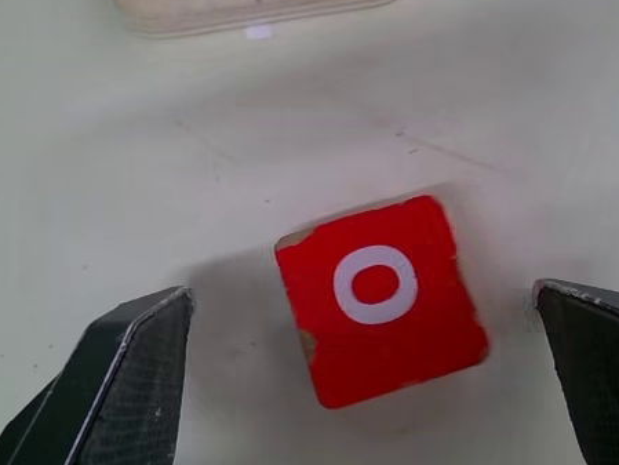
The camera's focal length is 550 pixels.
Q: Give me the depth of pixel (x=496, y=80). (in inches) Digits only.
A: 4.2
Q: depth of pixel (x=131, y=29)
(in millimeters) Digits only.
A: 111
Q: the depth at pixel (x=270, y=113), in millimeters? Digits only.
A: 108
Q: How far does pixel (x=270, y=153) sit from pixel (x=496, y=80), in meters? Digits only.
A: 0.046
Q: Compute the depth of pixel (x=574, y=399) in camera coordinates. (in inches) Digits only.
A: 3.3
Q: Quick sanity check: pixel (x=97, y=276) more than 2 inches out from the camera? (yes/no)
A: yes
